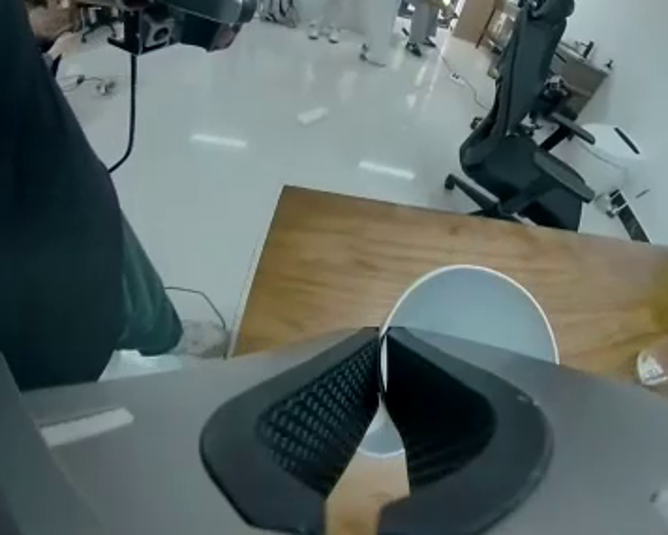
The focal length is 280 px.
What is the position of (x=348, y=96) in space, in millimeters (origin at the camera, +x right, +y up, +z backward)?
(71, 1231, -1815)

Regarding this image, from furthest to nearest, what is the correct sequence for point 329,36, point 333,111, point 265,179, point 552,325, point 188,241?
point 329,36 → point 333,111 → point 265,179 → point 188,241 → point 552,325

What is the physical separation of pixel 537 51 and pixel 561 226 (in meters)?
0.697

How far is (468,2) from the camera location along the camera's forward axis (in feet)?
8.406

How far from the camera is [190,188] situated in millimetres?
1300

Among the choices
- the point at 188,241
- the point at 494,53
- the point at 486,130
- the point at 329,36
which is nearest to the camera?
the point at 486,130

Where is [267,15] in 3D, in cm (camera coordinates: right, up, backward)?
(-87.0, 266.1, -233.3)

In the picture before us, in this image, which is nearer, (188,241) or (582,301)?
(582,301)

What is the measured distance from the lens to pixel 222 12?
0.142m

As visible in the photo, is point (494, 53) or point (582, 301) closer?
point (582, 301)

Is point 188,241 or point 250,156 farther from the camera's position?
point 250,156

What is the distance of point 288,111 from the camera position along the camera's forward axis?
5.407ft

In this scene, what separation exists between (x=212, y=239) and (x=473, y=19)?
4535 millimetres

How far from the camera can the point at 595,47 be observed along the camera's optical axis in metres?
1.376

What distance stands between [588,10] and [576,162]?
193.7cm

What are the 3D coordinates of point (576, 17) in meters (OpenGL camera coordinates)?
(2.455, 2.408, -1.464)

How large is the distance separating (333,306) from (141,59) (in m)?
2.808

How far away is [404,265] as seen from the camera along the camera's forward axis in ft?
1.203

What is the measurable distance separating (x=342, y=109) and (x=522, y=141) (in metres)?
1.198

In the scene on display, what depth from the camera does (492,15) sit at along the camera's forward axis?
2.606 meters

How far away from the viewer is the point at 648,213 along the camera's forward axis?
124.6cm

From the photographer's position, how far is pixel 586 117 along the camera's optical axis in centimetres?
169.9

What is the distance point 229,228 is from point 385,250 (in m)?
1.011
